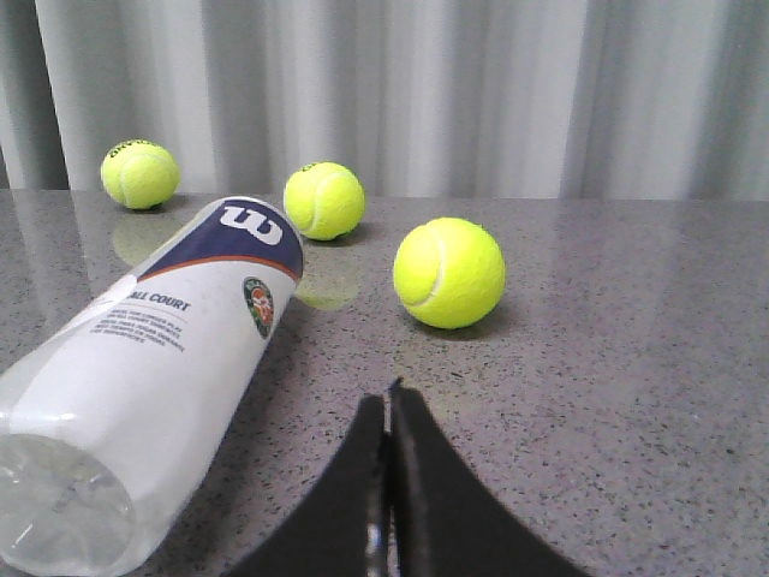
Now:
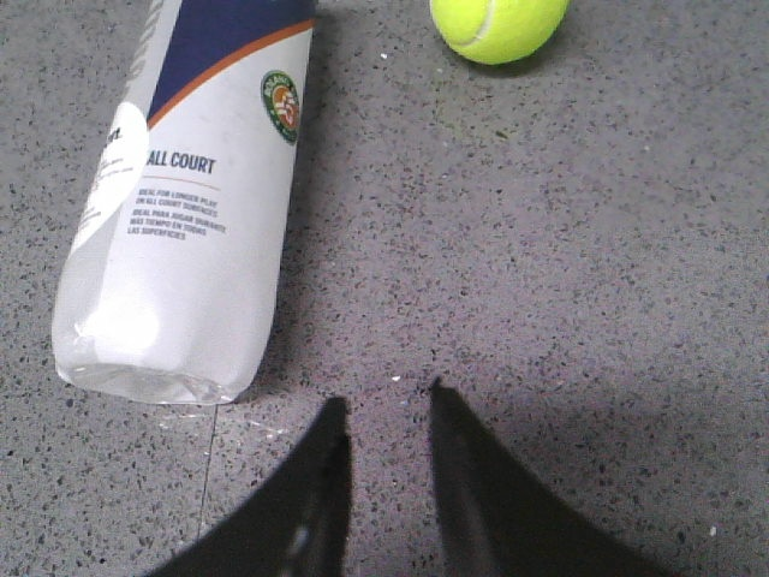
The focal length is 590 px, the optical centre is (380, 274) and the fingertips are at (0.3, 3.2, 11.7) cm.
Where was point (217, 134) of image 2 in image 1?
[198, 291]
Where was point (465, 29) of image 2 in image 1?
[421, 287]
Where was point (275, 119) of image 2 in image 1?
[251, 306]
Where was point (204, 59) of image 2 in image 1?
[201, 254]
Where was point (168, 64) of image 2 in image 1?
[169, 254]
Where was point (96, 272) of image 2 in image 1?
[46, 355]
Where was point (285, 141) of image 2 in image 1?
[256, 326]
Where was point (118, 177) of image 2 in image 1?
[96, 307]
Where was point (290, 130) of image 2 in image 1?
[261, 323]
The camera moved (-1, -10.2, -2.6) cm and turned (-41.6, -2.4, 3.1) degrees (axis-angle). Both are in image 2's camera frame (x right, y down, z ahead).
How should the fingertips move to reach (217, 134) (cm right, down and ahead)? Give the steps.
In image 1: (198, 291)
Lens distortion: small
Without the rotation = (198, 291) rotated by (41.6, 2.4, -3.1) degrees = (164, -202)
Parallax in y = -202 - 134 = -336 px
Pixels from centre = -202 - 274 = -476 px
Depth = (focal length * move down - pixels from centre * move ahead) / parallax = (590 * (-10.2) - (-476) * (-2.6)) / (-336) = (-6018 - 1237.6) / (-336) = -7255.6 / (-336) = 21.6 cm
Right of the camera = (x - centre x) * depth / focal length = (217 - 380) * 21.6 / 590 = -6.0 cm
Down from the camera = (y - centre y) * depth / focal length = (134 - 274) * 21.6 / 590 = -5.1 cm
Offset = (right, down, depth) - fingertips = (-6.0, -5.1, 21.6) - (0.3, 3.2, 11.7) = (-6.3, -8.3, 9.9) cm
Between the fingers? no
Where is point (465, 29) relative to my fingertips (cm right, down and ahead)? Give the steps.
In image 1: (421, 287)
Lens distortion: small
Without the rotation = (421, 287) rotated by (41.6, 2.4, -3.1) degrees = (450, -232)
Parallax in y = -232 - 29 = -261 px
Pixels from centre = -232 - 274 = -506 px
Depth = (focal length * move down - pixels from centre * move ahead) / parallax = (590 * (-10.2) - (-506) * (-2.6)) / (-261) = (-6018 - 1315.6) / (-261) = -7333.6 / (-261) = 28.1 cm
Right of the camera = (x - centre x) * depth / focal length = (465 - 380) * 28.1 / 590 = 4.0 cm
Down from the camera = (y - centre y) * depth / focal length = (29 - 274) * 28.1 / 590 = -11.7 cm
Offset = (right, down, depth) - fingertips = (4.0, -11.7, 28.1) - (0.3, 3.2, 11.7) = (3.7, -14.9, 16.4) cm
Between the fingers? no
